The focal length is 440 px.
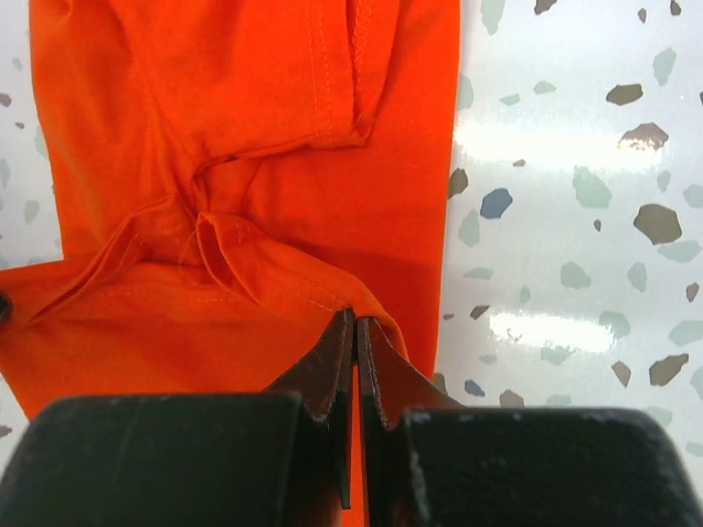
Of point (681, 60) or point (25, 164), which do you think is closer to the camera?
point (681, 60)

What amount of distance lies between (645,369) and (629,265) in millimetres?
53

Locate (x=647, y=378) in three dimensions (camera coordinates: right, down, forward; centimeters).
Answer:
(14.2, 5.5, 20.3)

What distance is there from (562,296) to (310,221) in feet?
0.408

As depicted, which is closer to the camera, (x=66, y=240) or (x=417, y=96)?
(x=417, y=96)

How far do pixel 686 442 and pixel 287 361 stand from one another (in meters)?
0.199

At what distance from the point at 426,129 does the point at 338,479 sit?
6.53 inches

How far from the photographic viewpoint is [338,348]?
0.105 meters

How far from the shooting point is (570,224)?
195mm

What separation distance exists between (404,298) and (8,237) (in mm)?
230

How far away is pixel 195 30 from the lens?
0.191 meters

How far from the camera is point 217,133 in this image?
0.642ft

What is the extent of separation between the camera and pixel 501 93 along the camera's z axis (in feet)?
0.619

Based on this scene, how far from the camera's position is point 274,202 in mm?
208

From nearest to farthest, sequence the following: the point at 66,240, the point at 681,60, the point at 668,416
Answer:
the point at 681,60 → the point at 668,416 → the point at 66,240

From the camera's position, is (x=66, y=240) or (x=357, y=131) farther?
(x=66, y=240)

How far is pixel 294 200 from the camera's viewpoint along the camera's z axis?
20.7 centimetres

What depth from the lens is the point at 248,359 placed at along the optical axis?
210mm

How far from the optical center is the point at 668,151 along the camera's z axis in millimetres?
181

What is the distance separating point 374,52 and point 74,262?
172 millimetres

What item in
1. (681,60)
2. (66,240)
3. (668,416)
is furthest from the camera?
(66,240)

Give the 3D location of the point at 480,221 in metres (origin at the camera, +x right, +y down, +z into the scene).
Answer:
(0.060, -0.020, 0.202)

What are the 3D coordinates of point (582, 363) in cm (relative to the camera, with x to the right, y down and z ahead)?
(11.2, 4.9, 20.7)
